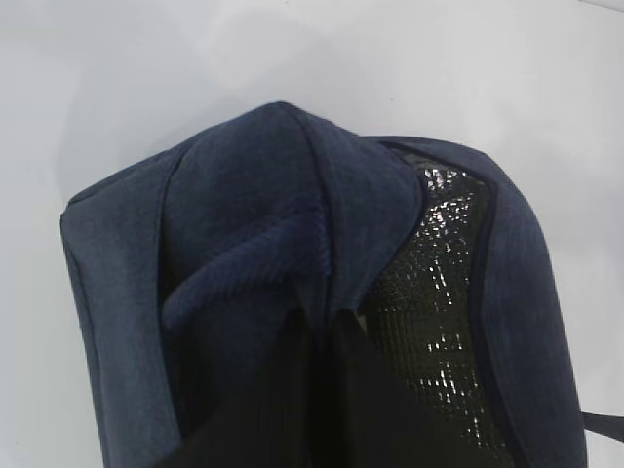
Estimate, in the real 3D scene, the distance from the spot at 411,129 to the spot at 429,85. [cm] Number only.

4.5

By what amount is the spot at 429,85 deeper than the spot at 230,69 (cm)? Number only.

6.3

Looking at this photo, what's the depth of the spot at 411,129 (cm)? Number only.

39.2

what's the gap in depth from the spot at 136,131 to the spot at 604,438
[cm] Number only.

9.9

Distance, the spot at 136,131 to the spot at 604,438 (cm)? Number only.

44.9

Estimate the real-world distance between the spot at 367,132 and the spot at 557,228. [cm] Number only.

20.0

How far off is the spot at 367,132 from whoever took this picture (cm)? Number only.

37.6

Checking: how far is the spot at 557,228 from my camera right now (cm)? Number only.

43.1

